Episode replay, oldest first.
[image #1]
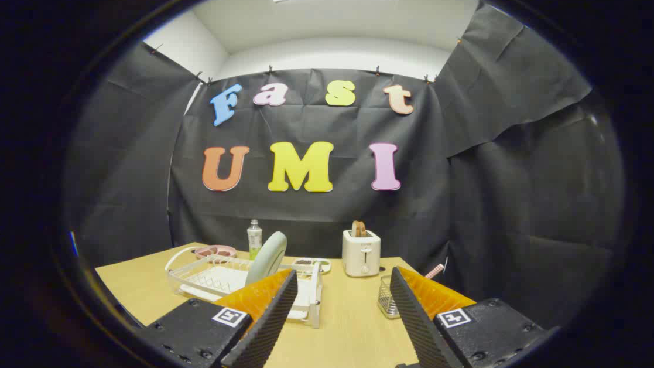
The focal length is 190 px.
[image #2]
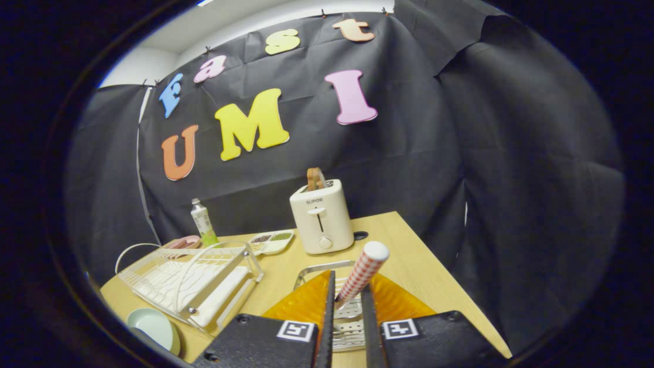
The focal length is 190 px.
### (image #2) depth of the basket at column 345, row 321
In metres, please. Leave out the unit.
0.169

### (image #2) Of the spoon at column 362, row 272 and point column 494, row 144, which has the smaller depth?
spoon at column 362, row 272

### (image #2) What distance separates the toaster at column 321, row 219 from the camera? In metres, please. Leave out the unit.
0.395

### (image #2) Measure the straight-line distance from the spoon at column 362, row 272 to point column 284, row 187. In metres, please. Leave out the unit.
0.689

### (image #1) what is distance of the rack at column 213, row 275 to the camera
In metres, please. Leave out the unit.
0.480

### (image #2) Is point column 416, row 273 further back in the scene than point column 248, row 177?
no

